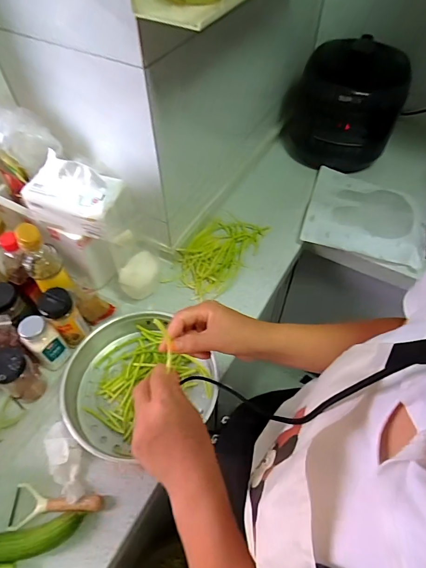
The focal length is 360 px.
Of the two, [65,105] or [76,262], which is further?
[76,262]

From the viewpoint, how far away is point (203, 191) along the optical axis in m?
1.242

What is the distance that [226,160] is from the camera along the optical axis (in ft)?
3.837

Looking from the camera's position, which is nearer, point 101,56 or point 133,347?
point 101,56

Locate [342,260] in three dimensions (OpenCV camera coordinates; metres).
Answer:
(0.319, -0.056, 0.876)

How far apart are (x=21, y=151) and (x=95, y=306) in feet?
1.054

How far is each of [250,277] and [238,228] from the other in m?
0.161

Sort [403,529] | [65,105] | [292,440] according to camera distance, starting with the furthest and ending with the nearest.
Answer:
[65,105], [292,440], [403,529]

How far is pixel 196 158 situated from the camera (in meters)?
1.145

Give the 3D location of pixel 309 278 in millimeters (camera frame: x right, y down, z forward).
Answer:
(271, -15, 1002)

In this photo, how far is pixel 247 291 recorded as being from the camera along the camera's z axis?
0.776 metres

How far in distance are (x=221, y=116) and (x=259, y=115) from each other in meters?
0.114

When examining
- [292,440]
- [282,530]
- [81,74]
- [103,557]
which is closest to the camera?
[282,530]

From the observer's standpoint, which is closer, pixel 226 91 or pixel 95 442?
pixel 95 442

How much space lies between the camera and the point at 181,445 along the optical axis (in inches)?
13.30

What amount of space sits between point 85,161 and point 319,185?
0.605 meters

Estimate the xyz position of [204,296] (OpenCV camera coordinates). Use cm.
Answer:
(-1.7, 2.6, 76.7)

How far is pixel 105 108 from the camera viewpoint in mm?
633

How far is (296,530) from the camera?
0.803ft

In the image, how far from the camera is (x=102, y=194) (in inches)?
23.57

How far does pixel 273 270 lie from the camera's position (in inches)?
32.21

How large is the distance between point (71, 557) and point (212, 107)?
101.7 cm

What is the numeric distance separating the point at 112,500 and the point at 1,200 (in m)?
0.589
